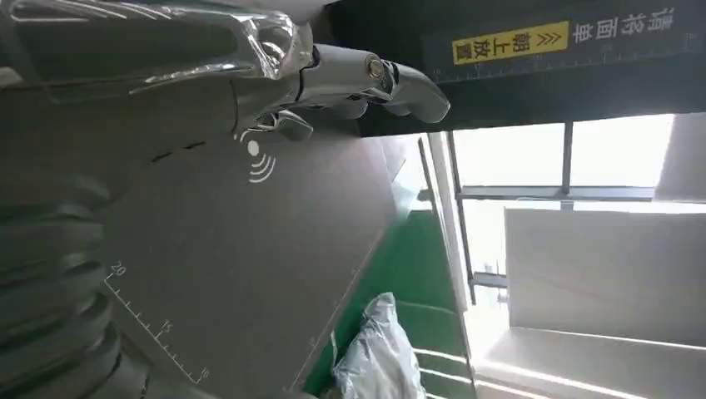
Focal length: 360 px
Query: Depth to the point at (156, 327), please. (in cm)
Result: about 20.0 cm
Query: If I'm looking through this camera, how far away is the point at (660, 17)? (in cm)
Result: about 25.6 cm
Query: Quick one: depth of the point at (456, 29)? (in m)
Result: about 0.321 m
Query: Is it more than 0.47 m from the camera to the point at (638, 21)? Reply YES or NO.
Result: NO
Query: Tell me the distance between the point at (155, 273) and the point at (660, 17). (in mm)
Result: about 381 mm
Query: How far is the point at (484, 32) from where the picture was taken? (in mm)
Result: about 312 mm
